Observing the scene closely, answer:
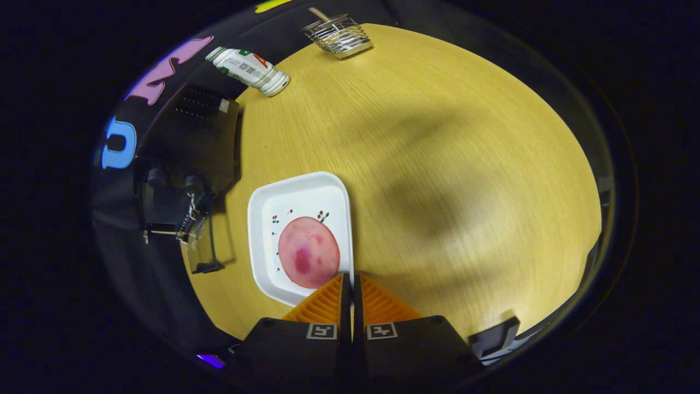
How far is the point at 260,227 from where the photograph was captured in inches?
8.37

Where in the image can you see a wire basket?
(338,34)

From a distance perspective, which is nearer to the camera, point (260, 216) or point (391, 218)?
point (391, 218)

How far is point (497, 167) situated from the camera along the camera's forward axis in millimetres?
116

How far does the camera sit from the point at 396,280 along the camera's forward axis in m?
0.148

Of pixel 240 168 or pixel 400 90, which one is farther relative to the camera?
pixel 240 168

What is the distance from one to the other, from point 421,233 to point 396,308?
0.250ft

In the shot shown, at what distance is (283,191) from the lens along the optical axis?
0.201 meters

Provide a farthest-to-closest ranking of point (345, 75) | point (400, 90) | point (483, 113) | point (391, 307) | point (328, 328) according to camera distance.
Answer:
point (345, 75) → point (400, 90) → point (483, 113) → point (391, 307) → point (328, 328)

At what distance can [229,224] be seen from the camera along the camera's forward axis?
0.894 ft

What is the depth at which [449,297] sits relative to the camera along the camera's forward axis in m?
0.126

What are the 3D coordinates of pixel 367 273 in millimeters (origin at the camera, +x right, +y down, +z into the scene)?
(12, 76, 161)

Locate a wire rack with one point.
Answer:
[191, 224]

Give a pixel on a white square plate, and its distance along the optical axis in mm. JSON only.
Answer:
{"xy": [297, 196], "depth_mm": 196}

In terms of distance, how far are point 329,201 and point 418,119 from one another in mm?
130

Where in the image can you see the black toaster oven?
(188, 140)

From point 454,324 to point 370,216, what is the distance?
15.8cm

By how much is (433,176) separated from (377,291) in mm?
116

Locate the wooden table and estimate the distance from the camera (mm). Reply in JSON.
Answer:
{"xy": [437, 137], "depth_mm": 141}

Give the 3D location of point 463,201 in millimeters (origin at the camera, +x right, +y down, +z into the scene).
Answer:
(91, -3, 130)

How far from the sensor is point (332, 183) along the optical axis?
171 millimetres

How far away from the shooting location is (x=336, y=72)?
199 mm
